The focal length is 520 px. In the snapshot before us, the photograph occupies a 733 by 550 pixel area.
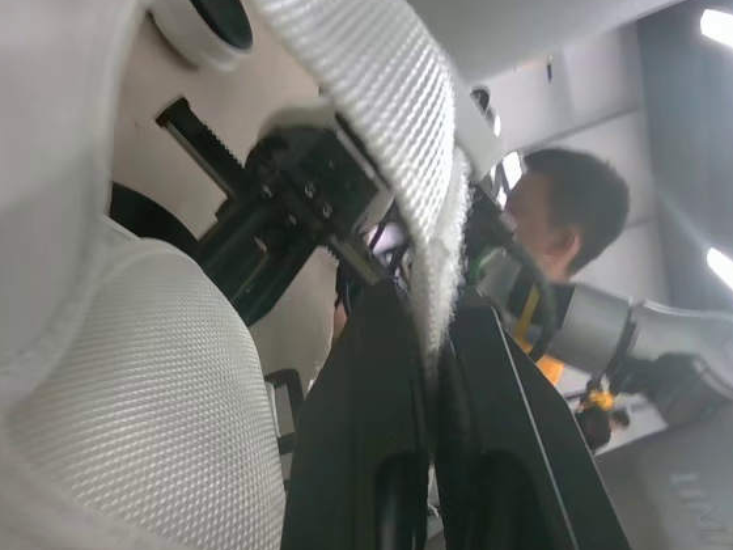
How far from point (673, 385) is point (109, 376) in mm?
330

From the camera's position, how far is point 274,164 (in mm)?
188

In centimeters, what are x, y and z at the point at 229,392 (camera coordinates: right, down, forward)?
(-3.5, 3.0, 13.2)

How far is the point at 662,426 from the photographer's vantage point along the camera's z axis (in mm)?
309

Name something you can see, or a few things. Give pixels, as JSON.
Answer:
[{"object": "person", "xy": [575, 211]}, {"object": "white woven strap", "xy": [378, 79]}]

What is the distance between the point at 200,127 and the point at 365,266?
0.269 feet

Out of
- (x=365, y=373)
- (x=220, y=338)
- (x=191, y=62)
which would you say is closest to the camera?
(x=365, y=373)

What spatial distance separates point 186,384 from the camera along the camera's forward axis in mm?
117

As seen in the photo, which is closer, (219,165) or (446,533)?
(446,533)

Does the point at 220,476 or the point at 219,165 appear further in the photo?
the point at 219,165

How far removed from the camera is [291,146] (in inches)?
7.49

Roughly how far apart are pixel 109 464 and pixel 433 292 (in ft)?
0.206

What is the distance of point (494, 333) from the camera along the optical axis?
6.8 centimetres

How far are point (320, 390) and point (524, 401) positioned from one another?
2.5cm

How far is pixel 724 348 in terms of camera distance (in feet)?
1.023

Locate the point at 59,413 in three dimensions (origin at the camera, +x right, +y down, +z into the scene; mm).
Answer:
(-50, 23, 84)

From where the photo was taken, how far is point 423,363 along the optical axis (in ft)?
0.221

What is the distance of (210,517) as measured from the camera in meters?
0.100
